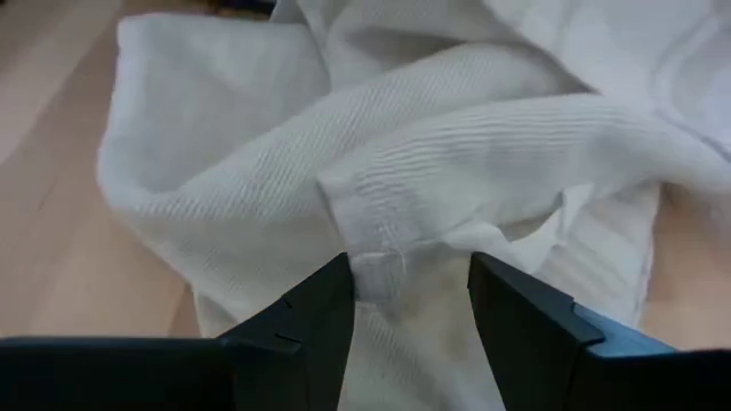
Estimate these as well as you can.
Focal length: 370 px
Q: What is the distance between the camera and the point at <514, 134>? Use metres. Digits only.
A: 0.115
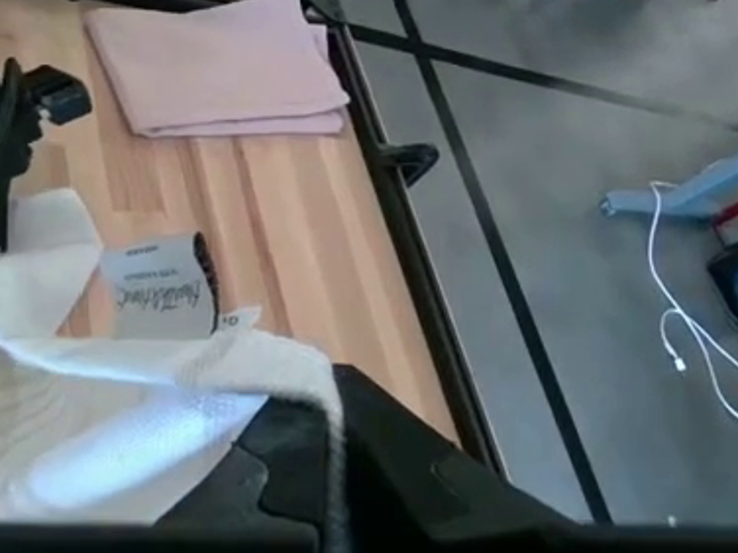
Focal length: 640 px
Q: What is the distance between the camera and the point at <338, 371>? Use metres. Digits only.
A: 0.102
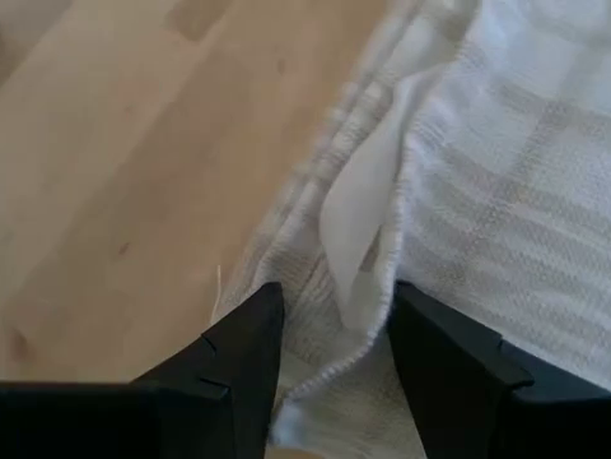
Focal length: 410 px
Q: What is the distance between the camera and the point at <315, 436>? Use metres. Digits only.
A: 0.101
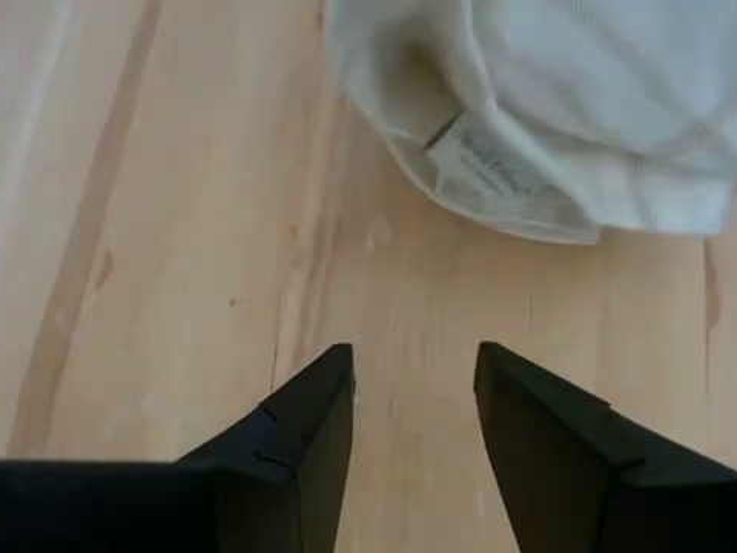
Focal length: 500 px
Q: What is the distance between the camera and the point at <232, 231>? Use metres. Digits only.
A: 0.216
